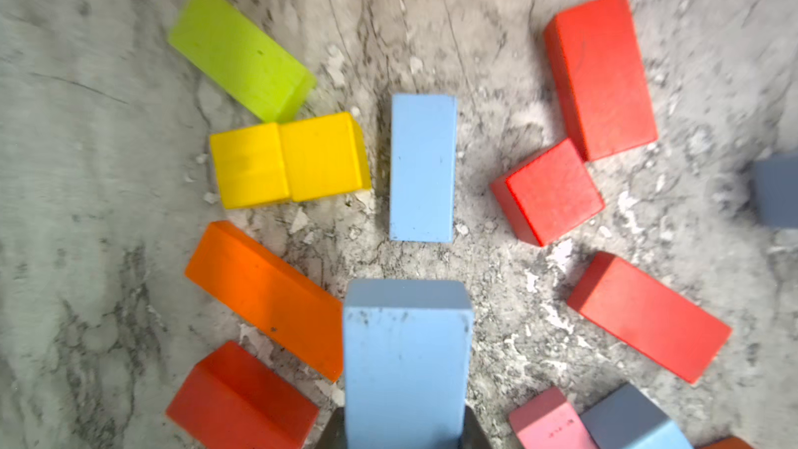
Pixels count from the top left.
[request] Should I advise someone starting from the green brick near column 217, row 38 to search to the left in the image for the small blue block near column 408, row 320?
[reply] No.
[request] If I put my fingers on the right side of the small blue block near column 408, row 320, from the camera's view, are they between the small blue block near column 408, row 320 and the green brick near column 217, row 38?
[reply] No.
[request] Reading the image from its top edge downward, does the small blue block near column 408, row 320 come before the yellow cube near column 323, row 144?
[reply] No.
